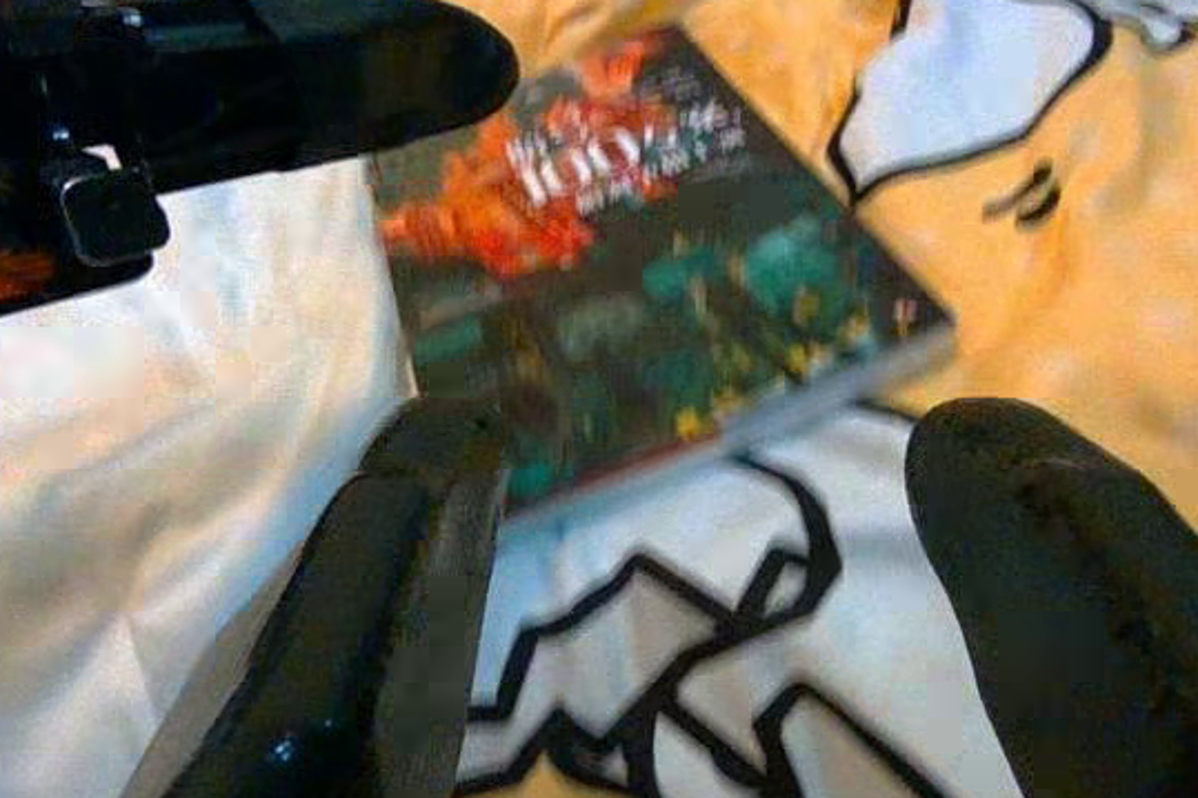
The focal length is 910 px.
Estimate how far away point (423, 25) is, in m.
0.160
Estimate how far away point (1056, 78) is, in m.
0.280
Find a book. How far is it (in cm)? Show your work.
Position in the image: (625, 267)
Edges: (411, 366), (818, 181)
Size in the image = sqrt((818 - 411)^2 + (366 - 181)^2) = 447 px
Physical size: about 13.7 cm
Distance = focal length * physical size / size in the image = 910 * 13.7 / 447 = 27.9 cm
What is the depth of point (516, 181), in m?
0.322
